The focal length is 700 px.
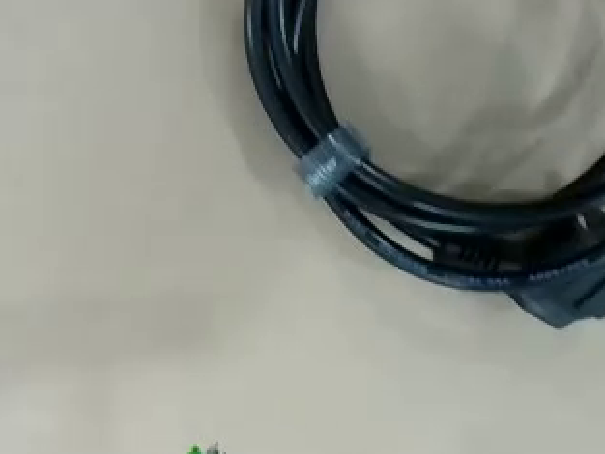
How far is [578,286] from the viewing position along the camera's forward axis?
206 millimetres

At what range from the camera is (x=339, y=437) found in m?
0.242

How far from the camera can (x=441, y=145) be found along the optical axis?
22.1 centimetres

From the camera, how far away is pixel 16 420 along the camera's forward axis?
235 millimetres

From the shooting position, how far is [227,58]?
21.2cm

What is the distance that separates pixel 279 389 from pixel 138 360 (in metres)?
0.049

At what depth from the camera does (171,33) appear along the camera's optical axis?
21.0 centimetres

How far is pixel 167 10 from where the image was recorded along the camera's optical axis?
208 millimetres

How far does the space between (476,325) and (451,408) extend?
3.3cm

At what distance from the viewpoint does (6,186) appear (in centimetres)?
21.7

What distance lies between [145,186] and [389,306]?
0.292 feet

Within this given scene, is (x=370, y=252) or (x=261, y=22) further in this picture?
(x=370, y=252)

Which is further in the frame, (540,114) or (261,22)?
(540,114)

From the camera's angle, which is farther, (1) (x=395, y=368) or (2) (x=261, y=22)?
(1) (x=395, y=368)

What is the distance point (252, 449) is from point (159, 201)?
0.093 meters

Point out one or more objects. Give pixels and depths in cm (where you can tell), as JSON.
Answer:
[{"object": "matte tabletop", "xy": [45, 288], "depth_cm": 22.5}, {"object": "coiled cable", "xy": [271, 56]}]

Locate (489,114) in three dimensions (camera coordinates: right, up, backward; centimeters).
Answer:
(6.0, 3.7, -21.9)

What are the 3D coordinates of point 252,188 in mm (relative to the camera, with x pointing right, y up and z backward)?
(-16, 12, -221)
